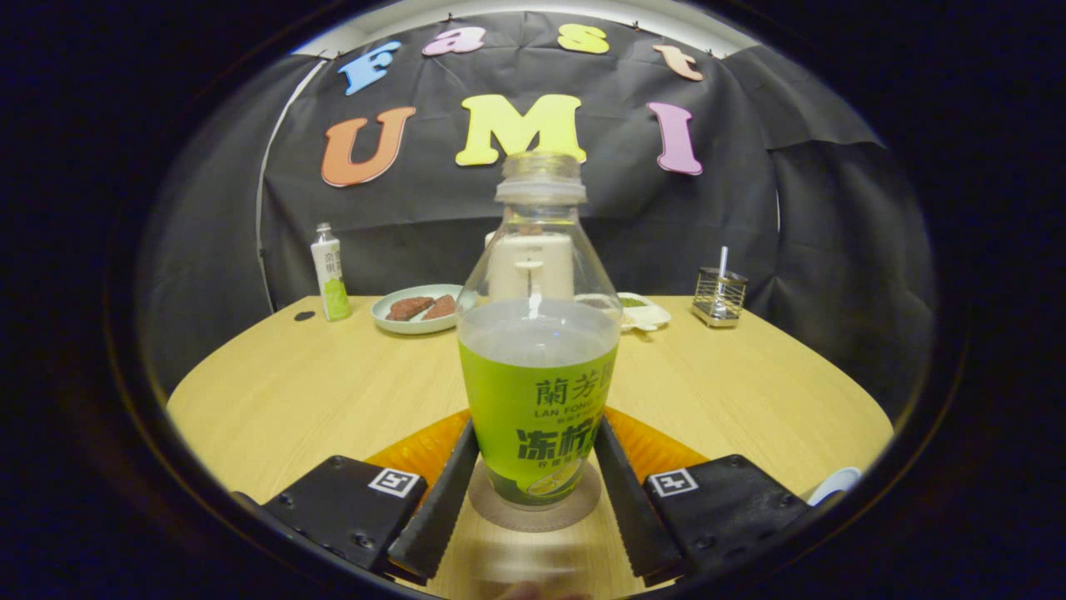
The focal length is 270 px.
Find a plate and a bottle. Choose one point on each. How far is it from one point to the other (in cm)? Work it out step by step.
Plate: at (435, 290), depth: about 53.3 cm
Bottle: at (538, 311), depth: about 8.2 cm
Difference in the image plane: about 22.4 cm
Depth difference = 53.3 - 8.2 = 45.1 cm
Straight-line distance = sqrt(difference in the image plane^2 + depth difference^2) = sqrt(22.4^2 + 45.1^2) = 50.4 cm
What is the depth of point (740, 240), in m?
0.66
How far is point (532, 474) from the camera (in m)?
0.10
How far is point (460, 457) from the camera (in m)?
0.09
